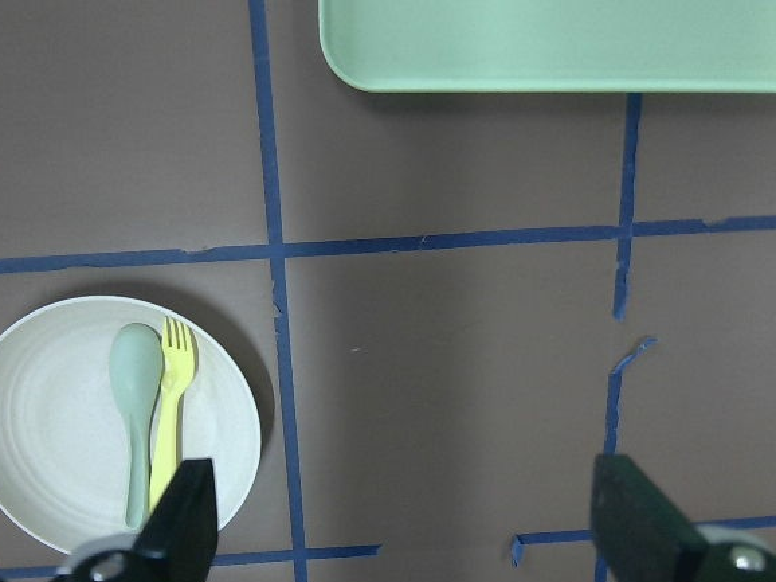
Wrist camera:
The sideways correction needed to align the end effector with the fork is 13.9 centimeters to the left.
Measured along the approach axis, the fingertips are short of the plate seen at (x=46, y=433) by 27.4 centimeters.
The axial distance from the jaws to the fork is 26.3 centimeters.
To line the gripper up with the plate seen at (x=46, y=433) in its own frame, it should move 24.3 centimeters to the left and 10.2 centimeters down.
